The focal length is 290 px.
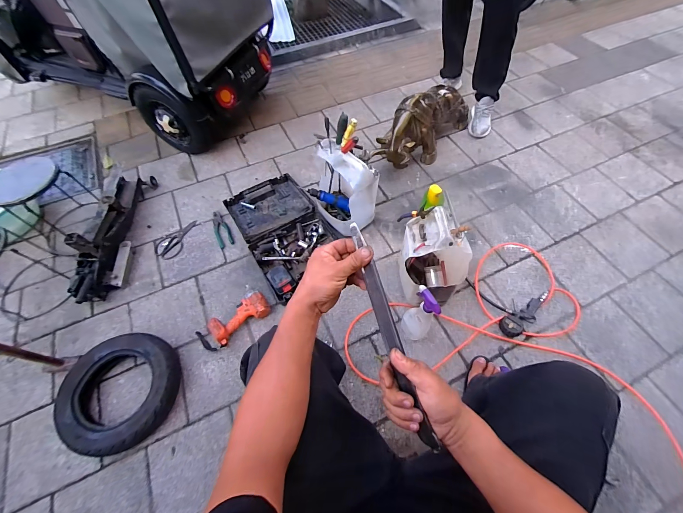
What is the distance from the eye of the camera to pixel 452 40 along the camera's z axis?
1486 millimetres

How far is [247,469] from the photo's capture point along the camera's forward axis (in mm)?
372

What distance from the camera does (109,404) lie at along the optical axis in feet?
3.064

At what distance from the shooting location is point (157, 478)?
2.727ft

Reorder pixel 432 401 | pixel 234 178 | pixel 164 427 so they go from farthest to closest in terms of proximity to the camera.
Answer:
pixel 234 178
pixel 164 427
pixel 432 401

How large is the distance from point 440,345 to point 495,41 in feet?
4.387

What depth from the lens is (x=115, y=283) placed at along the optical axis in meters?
1.103

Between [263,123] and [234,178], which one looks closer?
[234,178]

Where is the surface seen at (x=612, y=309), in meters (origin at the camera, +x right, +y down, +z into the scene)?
(0.987, 0.193, 1.068)

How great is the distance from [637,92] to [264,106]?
2165 millimetres

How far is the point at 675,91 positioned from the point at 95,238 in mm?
3050

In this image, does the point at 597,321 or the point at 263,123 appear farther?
the point at 263,123

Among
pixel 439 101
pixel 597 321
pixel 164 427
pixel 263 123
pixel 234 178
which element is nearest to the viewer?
pixel 164 427

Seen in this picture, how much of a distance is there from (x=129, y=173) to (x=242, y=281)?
0.796 meters

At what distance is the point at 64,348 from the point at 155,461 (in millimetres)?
558

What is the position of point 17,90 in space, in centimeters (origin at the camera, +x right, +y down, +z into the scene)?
(-190.9, -97.7, 172.8)

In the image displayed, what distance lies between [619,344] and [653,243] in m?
0.509

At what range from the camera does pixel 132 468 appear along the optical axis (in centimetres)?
83.6

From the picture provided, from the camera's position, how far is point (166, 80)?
1.149 meters

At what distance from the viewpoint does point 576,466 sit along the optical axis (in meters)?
0.476

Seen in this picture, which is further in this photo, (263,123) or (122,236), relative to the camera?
(263,123)

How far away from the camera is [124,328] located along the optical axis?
1050 mm

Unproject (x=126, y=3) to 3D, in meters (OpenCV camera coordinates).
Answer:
(-0.659, -0.775, 0.900)
